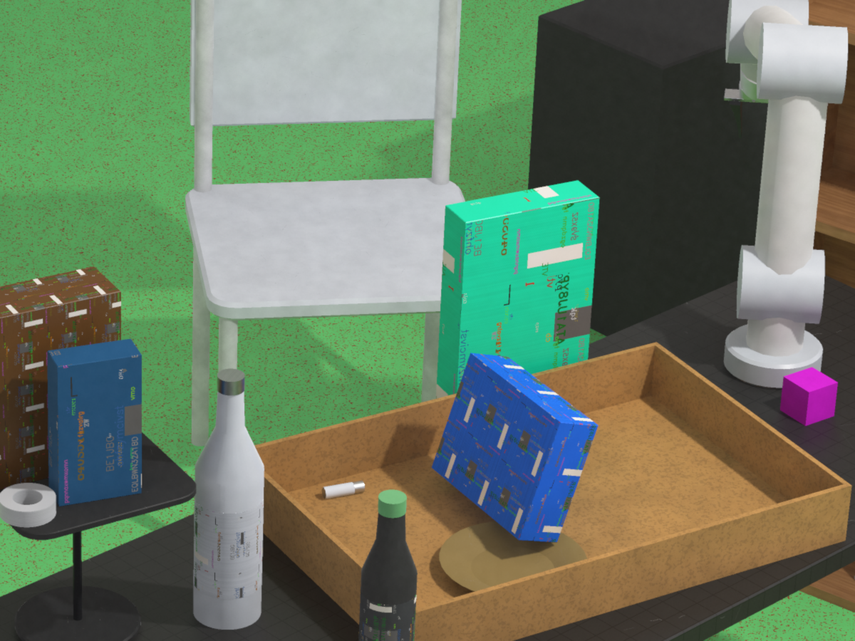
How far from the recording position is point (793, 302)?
423.3cm

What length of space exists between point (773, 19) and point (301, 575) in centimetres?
103.5

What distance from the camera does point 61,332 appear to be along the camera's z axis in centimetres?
355.1

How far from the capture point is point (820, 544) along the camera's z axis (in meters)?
3.933

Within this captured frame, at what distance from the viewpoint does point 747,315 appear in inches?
167.59

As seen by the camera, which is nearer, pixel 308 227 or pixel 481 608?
pixel 481 608

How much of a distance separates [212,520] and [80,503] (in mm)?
162

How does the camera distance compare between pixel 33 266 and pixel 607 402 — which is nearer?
pixel 607 402

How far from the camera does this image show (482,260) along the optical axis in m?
4.035

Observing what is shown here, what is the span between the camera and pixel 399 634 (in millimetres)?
3593

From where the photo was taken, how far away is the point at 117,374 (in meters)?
3.524

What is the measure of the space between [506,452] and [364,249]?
4.227ft

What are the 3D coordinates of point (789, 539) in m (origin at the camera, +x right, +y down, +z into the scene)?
(0.420, 0.254, 3.901)

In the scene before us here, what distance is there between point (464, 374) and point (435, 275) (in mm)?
1109

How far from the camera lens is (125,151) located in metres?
6.507

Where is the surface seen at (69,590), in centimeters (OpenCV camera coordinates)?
(-40.2, 30.4, 377.1)

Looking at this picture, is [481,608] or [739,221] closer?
[481,608]

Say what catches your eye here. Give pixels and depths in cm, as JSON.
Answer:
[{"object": "bottle", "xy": [389, 577], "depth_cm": 356.0}]
